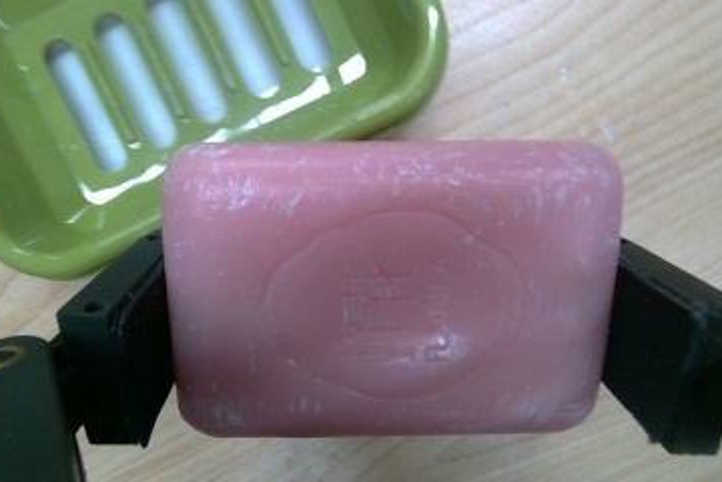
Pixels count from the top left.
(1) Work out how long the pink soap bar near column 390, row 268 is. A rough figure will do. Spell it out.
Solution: Seventy-four millimetres.
